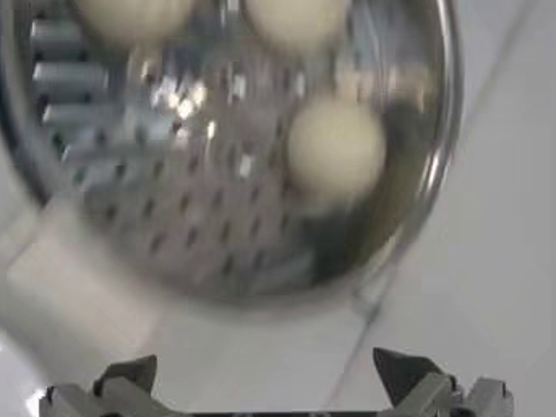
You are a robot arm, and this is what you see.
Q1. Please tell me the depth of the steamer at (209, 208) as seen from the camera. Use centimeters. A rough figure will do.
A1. 36 cm

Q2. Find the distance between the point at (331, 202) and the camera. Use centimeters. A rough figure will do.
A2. 39 cm

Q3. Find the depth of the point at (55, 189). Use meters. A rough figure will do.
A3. 0.28 m

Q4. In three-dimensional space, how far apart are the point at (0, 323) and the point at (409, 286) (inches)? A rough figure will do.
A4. 17 in

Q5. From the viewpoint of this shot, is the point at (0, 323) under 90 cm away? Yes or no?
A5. Yes

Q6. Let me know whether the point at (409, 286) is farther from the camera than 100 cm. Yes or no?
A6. No

